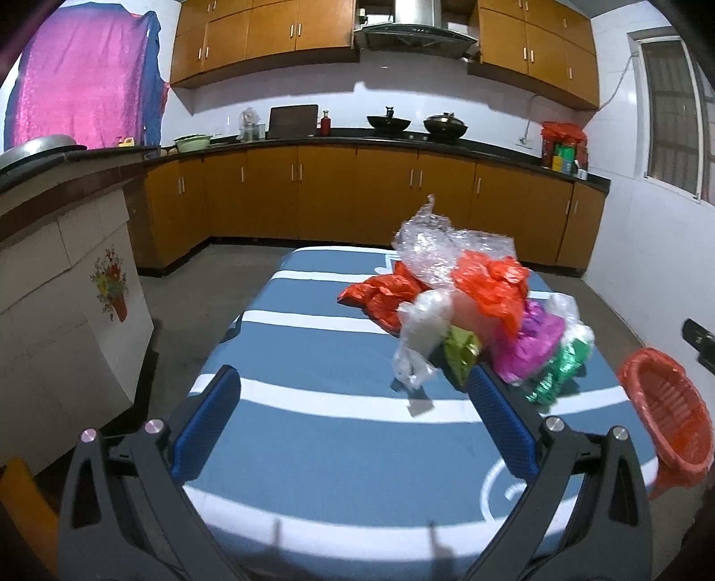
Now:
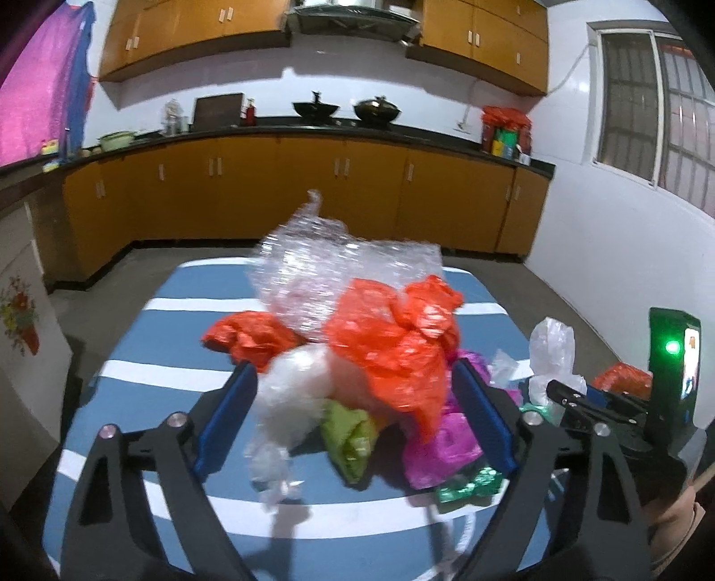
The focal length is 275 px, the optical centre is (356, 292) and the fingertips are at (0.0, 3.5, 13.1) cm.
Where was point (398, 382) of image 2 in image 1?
[496, 306]
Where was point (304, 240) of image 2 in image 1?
[425, 228]
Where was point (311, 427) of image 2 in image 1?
[438, 343]
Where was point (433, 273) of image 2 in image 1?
[509, 255]
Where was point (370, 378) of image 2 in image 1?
[479, 304]
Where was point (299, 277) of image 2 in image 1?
[426, 250]
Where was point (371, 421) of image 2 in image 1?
[477, 337]
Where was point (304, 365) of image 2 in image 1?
[437, 298]
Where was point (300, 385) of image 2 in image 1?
[436, 309]
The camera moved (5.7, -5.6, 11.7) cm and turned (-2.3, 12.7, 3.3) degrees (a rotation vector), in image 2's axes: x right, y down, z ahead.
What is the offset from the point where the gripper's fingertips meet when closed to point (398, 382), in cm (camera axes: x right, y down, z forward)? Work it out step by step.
In image 1: (496, 306)
Lens distortion: small
Corrected for the turn = (496, 306) rotated by (2.3, -12.7, -3.3) degrees = (426, 288)
Disparity in y = 288 − 382 = -94 px
Pixels from centre = 288 − 292 = -4 px
Depth = (focal length × move down − pixels from centre × move ahead) / disparity = (275 × (-5.6) − (-4) × 11.7) / (-94) = (-1540 − (-46.8)) / (-94) = -1493.2 / (-94) = 15.9 cm
Right of the camera ≈ 2.6 cm
Down from the camera ≈ 5.5 cm
Offset = (right, down, depth) − fingertips = (2.6, 5.5, 15.9) − (0.0, 3.5, 13.1) = (2.6, 2.0, 2.8) cm
Would closing now pinch that exact spot? no
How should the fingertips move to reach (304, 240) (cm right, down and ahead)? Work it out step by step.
In image 1: (425, 228)
Lens distortion: too large to triangulate
Depth by eye ≈ 24.4 cm
Right of the camera ≈ -4.8 cm
Down from the camera ≈ -4.7 cm
Offset = (right, down, depth) − fingertips = (-4.8, -4.7, 24.4) − (0.0, 3.5, 13.1) = (-4.8, -8.2, 11.3) cm
Would closing now pinch that exact spot? no
